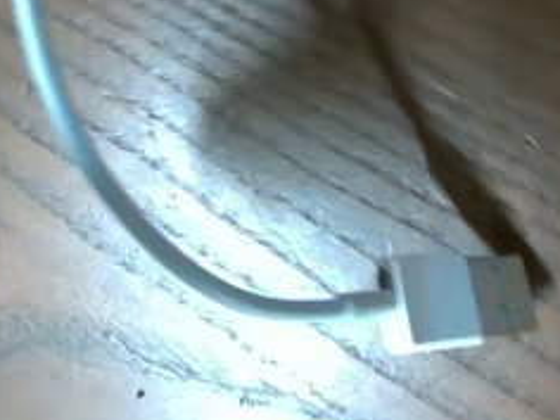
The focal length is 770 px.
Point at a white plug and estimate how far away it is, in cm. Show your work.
Location: (463, 297)
Endpoints: (451, 254), (461, 348)
Size in the image = √((461 − 451)² + (348 − 254)²) = 95 px
Physical size ≈ 1.4 cm
Depth = focal length × physical size / size in the image = 770 × 1.4 / 95 = 11.3 cm
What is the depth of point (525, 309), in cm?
11.9
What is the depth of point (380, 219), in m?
0.128
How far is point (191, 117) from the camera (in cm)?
13.6
